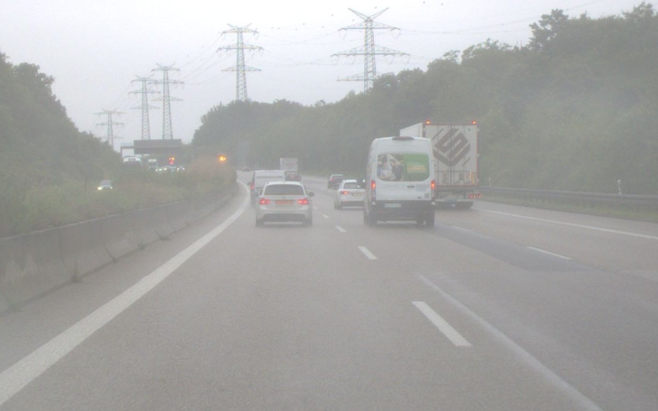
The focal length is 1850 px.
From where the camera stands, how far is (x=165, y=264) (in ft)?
104

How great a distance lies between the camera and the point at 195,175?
62.6 meters

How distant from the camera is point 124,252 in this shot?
32386 mm

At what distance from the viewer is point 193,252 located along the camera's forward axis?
3669 cm

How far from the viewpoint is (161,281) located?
27.0m

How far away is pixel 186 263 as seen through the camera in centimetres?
3258
